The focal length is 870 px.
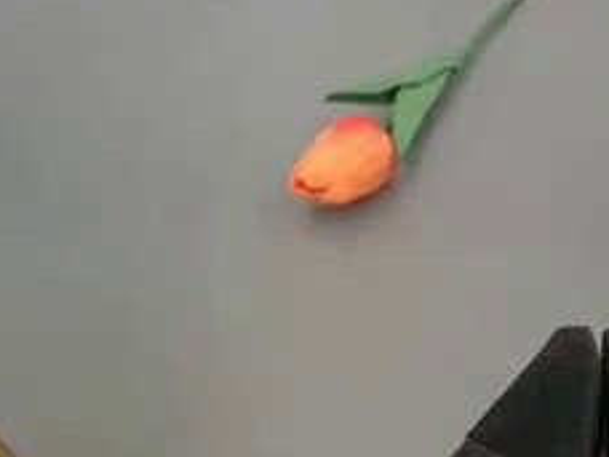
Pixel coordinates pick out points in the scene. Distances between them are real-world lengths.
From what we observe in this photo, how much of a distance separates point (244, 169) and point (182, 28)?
0.163 m

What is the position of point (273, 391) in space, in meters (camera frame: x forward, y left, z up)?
(0.305, 0.009, -0.055)

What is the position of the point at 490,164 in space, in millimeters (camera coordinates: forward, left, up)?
(380, -82, 29)

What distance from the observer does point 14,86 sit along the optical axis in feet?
1.707

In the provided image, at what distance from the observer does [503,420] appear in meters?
0.077

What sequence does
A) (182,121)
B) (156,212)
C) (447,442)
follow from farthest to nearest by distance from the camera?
(182,121) → (156,212) → (447,442)

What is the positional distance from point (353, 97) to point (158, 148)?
96 mm

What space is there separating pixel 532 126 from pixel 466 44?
88 millimetres

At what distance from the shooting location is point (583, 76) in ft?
1.392

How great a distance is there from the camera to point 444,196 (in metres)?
0.369

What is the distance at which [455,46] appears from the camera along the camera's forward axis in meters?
0.470

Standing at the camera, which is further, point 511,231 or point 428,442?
point 511,231

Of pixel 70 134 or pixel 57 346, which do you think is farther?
pixel 70 134

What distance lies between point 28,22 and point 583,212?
15.26 inches

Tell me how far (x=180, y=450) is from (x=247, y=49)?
0.273 m

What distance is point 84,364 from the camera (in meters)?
0.336

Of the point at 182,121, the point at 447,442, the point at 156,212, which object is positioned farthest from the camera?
the point at 182,121

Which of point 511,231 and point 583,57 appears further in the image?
point 583,57

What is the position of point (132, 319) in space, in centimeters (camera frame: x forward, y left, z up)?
(34.8, 6.2, -3.4)

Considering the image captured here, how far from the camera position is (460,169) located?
382mm

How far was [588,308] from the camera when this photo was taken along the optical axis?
0.988 ft

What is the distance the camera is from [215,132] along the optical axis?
445mm

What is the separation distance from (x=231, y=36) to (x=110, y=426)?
0.919 feet
